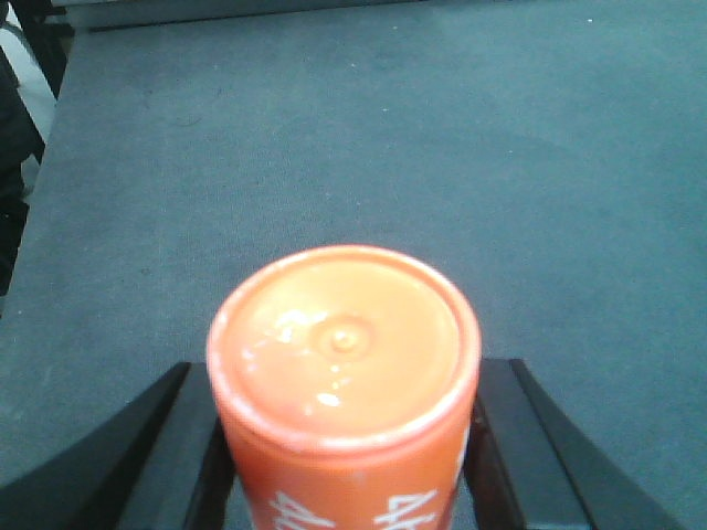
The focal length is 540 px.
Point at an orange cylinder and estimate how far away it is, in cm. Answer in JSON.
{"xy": [345, 350], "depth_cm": 9.1}
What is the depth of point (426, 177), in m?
0.640
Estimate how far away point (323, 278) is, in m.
0.103
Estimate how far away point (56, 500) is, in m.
0.067
